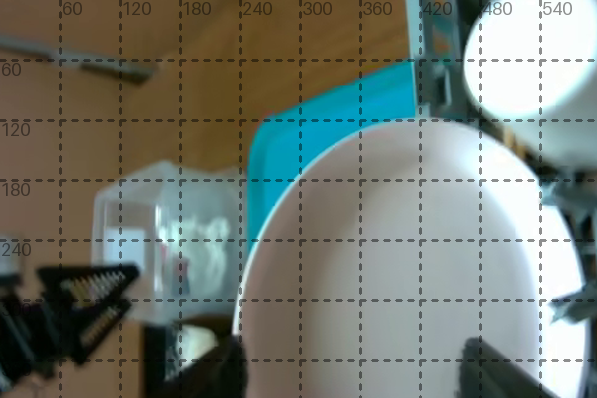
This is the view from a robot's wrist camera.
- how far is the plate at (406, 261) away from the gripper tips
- Around 105 millimeters
